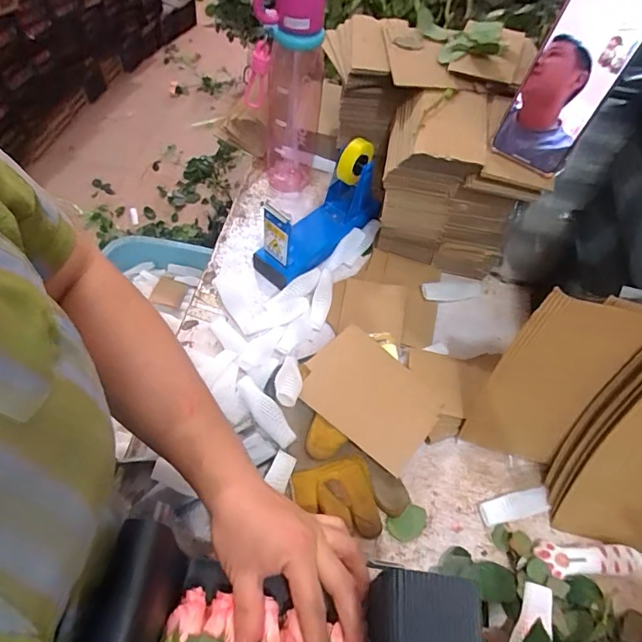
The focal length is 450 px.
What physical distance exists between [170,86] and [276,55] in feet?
7.26

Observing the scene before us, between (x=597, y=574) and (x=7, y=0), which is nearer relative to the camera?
(x=597, y=574)

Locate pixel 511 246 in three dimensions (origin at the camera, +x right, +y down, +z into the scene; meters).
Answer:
(0.251, -0.098, 0.586)

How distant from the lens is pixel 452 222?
1.878ft

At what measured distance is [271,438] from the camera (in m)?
0.46

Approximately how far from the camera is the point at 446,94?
55.0 cm

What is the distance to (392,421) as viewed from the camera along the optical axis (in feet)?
1.57

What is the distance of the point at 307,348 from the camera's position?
561mm

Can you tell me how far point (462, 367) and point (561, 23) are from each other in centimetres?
35.0

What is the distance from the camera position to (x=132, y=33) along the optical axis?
2359mm

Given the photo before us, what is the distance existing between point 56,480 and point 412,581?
19.0cm

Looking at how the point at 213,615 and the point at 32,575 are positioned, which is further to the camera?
the point at 213,615

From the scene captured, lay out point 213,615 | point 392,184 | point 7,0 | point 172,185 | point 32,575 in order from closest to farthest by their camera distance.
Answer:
1. point 32,575
2. point 213,615
3. point 392,184
4. point 7,0
5. point 172,185

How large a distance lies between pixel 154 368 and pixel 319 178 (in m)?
0.49

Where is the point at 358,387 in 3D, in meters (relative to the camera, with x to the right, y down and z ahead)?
(0.042, 0.074, 0.493)

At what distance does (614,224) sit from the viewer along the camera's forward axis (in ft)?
1.56

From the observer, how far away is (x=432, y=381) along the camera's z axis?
50.2 cm

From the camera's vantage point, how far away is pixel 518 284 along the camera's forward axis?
2.115 ft

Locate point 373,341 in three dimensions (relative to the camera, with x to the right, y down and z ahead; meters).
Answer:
(0.062, 0.025, 0.524)

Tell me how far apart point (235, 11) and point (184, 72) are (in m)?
0.61

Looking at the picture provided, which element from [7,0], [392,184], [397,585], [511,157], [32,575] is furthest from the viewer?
[7,0]

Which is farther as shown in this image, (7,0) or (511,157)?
(7,0)

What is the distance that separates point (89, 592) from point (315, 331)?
352mm
